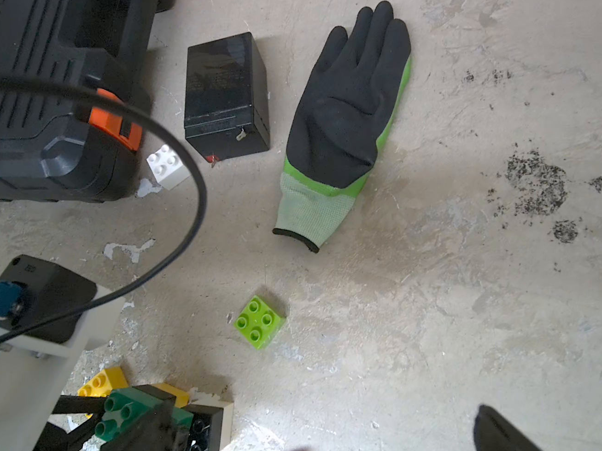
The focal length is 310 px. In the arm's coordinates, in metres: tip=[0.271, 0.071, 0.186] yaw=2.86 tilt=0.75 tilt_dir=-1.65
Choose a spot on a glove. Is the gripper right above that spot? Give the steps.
Glove: at (360, 73)
Going straight down, the gripper lands at: (356, 372)
Gap right in the image ~ 0.012 m
Gap up in the image ~ 0.258 m
Image right, in the arm's axes = (cos(yaw), sin(yaw)) = (cos(2.86), sin(2.86)) = (-0.961, 0.278)
Image up, in the arm's axes = (-sin(yaw), cos(yaw)) = (-0.278, -0.961)
Move = gap right * image right + gap up * image up = 0.012 * (-0.961, 0.278) + 0.258 * (-0.278, -0.961) = (-0.083, -0.245) m
Goal = tip + move = (0.271, 0.071) + (-0.083, -0.245) = (0.188, -0.174) m
Distance to move = sqrt((-0.083)**2 + (-0.245)**2) = 0.259 m
Lined up (within 0.02 m)? 0.259 >= 0.02, so no
